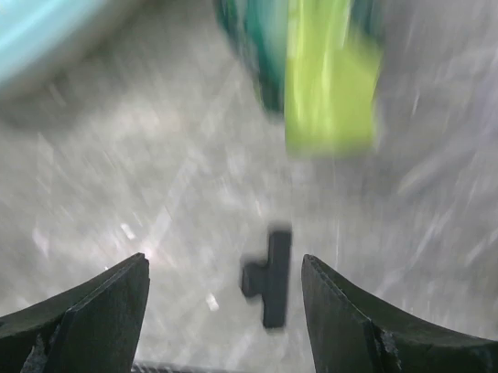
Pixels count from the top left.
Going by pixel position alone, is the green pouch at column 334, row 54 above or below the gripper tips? The green pouch at column 334, row 54 appears above the gripper tips in the image.
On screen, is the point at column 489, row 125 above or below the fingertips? The point at column 489, row 125 appears above the fingertips in the photo.
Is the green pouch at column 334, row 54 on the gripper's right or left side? Right, judging by the image.
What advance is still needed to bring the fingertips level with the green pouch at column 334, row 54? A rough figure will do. Something like 8 centimetres.
